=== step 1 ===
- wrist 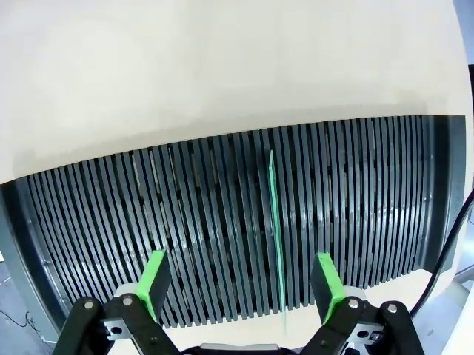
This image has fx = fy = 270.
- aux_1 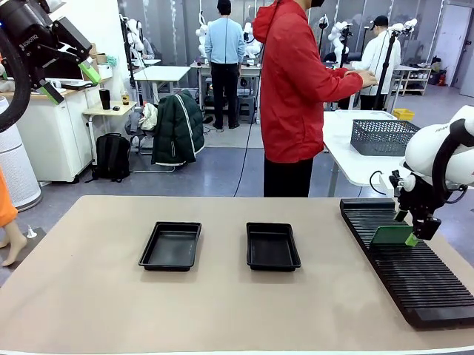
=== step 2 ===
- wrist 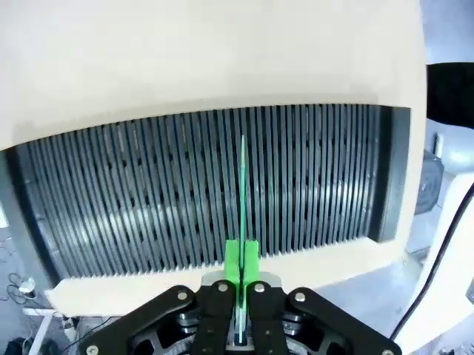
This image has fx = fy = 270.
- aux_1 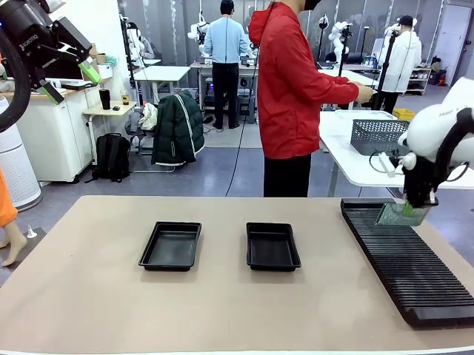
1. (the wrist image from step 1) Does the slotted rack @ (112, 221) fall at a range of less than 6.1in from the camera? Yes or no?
no
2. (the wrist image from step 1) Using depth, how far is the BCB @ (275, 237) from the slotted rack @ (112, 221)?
5.6in
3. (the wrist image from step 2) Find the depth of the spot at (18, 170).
8.6in
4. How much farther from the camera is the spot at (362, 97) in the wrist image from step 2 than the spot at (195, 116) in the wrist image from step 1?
2.8in
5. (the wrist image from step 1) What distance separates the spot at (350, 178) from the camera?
8.6in
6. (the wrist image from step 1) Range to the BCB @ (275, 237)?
8.9in
